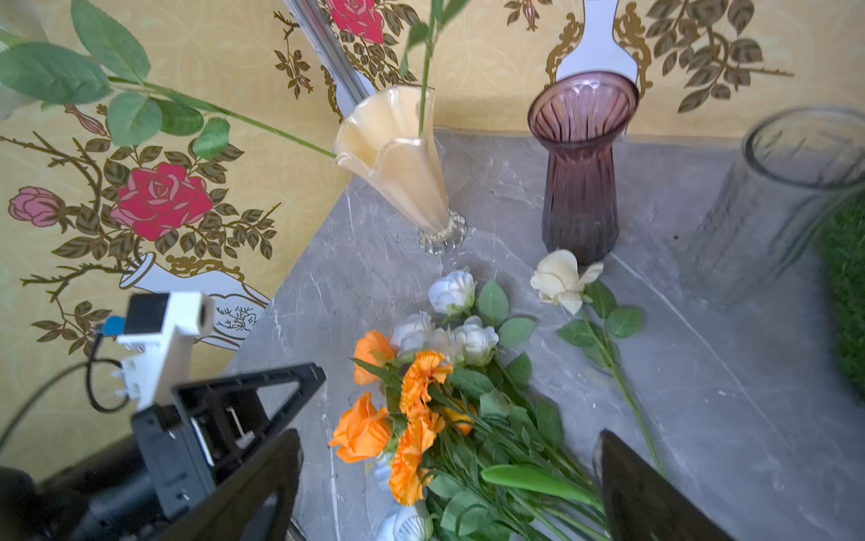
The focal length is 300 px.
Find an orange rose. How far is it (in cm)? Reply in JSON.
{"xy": [361, 433], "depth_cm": 30.4}
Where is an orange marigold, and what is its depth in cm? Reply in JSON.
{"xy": [425, 370], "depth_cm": 32.3}
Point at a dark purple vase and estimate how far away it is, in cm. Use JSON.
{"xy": [581, 113], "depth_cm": 32.3}
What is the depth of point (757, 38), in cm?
37.4
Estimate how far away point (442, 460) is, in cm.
29.9
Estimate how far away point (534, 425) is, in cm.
35.6
